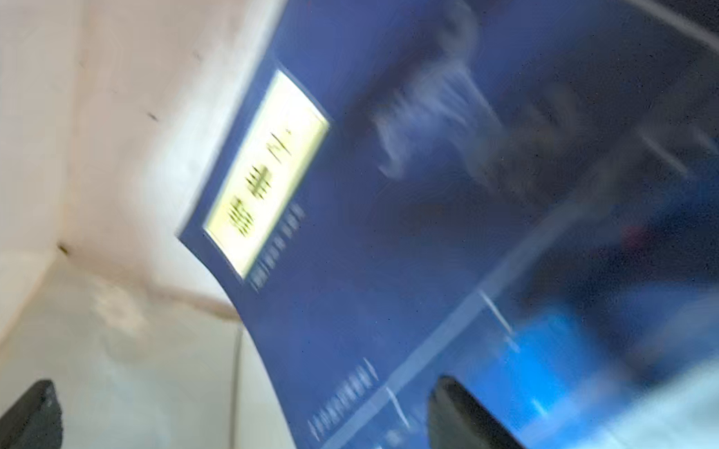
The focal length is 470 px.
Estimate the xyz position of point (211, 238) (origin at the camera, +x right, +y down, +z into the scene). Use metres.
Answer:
(-0.072, 0.007, 0.218)

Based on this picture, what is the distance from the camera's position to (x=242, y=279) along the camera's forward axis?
20.8 centimetres

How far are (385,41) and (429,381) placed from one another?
95 mm

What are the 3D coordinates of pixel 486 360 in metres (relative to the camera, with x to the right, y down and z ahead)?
(0.031, 0.032, 0.143)

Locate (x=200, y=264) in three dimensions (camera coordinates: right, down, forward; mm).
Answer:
(-87, 21, 246)

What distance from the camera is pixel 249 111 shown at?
186 mm

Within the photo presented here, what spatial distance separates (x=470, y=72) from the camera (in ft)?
0.423

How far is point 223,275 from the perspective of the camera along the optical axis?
217 millimetres

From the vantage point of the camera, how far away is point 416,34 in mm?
134

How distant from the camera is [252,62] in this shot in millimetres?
179

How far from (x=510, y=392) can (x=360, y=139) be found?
75 millimetres

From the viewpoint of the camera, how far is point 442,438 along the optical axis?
0.337ft

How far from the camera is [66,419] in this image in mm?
189

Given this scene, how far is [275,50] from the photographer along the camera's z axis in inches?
6.72
